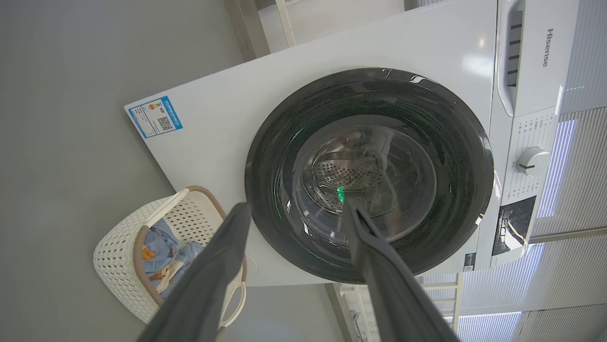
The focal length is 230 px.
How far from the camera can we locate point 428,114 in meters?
0.38

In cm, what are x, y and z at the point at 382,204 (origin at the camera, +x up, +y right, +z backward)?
(-8.3, 17.8, -52.6)

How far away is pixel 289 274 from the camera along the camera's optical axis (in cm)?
64.5

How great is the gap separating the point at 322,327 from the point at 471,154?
5.086 ft

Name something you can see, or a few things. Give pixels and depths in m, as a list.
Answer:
- dial [532,161]: 0.400 m

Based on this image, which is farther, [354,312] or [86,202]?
[354,312]

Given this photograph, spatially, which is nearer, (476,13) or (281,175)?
(476,13)

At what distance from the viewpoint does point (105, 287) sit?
38.3 cm

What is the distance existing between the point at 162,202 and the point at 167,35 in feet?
1.64

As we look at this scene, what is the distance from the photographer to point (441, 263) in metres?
0.55

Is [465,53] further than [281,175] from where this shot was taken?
No

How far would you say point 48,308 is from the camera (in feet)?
1.00

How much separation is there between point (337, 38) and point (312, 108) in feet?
0.36

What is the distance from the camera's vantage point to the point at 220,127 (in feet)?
1.46

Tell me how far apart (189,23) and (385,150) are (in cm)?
74.0

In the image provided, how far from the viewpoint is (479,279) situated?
1801mm

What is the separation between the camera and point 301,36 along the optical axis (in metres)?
1.06

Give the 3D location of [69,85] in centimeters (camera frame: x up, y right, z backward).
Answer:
(14.3, -40.5, -38.4)
